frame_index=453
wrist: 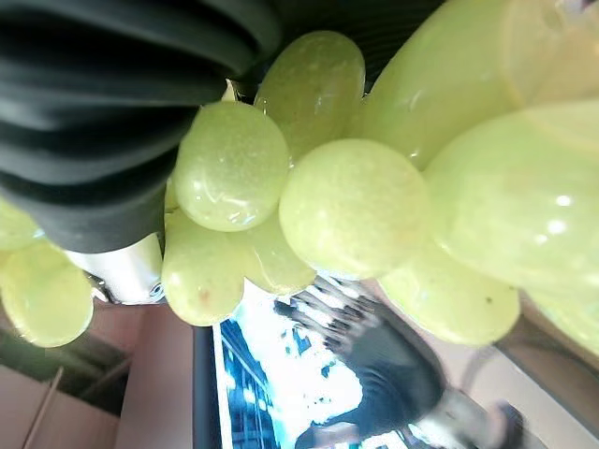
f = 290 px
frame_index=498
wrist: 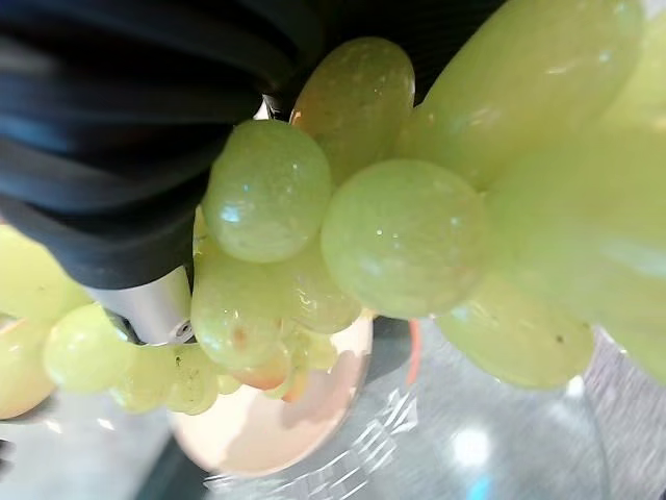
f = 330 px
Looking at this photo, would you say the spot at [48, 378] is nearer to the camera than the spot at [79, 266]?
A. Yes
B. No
B. No

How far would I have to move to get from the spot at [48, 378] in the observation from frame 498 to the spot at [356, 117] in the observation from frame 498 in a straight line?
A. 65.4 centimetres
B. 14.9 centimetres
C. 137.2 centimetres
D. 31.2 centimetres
B. 14.9 centimetres

